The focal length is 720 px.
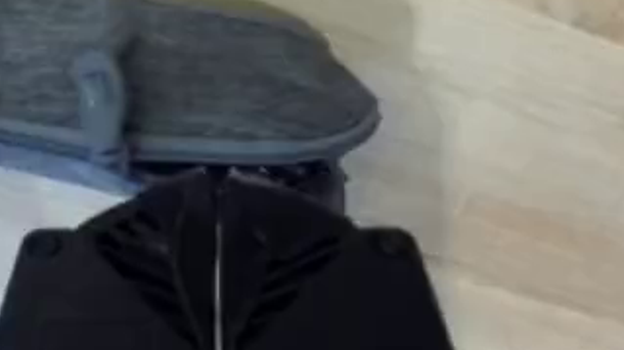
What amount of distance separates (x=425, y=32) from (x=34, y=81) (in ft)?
0.58

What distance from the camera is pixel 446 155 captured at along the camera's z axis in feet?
1.18

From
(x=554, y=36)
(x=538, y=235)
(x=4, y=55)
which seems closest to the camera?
(x=4, y=55)

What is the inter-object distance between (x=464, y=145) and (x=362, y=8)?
0.284 ft

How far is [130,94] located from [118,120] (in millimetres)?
14

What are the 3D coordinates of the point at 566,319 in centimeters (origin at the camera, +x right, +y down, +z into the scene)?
(13.5, 7.8, 41.5)

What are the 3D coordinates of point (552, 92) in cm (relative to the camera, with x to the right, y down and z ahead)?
(11.1, -3.9, 35.3)

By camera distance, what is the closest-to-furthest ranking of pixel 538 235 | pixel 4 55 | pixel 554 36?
pixel 4 55 → pixel 554 36 → pixel 538 235

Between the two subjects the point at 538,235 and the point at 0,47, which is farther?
the point at 538,235

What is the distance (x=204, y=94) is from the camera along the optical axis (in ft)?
0.84

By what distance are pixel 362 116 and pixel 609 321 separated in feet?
0.73

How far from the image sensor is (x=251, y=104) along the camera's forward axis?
259mm

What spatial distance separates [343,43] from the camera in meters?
0.33

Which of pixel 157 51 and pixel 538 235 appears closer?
pixel 157 51

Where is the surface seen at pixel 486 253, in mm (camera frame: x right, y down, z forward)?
(88, 40, 389)

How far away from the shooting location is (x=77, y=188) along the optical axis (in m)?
0.34

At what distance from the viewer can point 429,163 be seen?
1.184 feet

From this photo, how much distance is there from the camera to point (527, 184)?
373 mm

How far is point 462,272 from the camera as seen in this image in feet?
1.29

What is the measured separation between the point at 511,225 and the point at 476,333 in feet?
0.22

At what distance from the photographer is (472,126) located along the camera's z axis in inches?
13.98

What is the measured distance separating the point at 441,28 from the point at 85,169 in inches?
6.89
